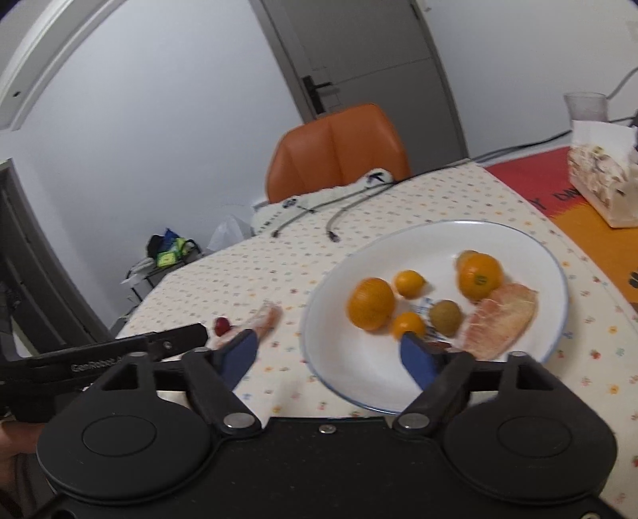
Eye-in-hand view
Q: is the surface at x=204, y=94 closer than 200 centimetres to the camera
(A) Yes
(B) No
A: (A) Yes
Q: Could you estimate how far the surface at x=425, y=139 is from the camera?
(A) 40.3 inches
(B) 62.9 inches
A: (B) 62.9 inches
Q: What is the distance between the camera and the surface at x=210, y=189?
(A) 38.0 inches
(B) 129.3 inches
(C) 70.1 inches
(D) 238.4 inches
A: (C) 70.1 inches
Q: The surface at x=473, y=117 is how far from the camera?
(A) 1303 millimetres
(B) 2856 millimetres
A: (A) 1303 millimetres
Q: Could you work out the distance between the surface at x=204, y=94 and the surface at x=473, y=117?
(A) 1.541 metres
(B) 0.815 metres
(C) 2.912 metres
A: (A) 1.541 metres
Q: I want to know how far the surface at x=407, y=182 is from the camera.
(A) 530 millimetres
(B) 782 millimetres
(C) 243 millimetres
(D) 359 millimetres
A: (A) 530 millimetres
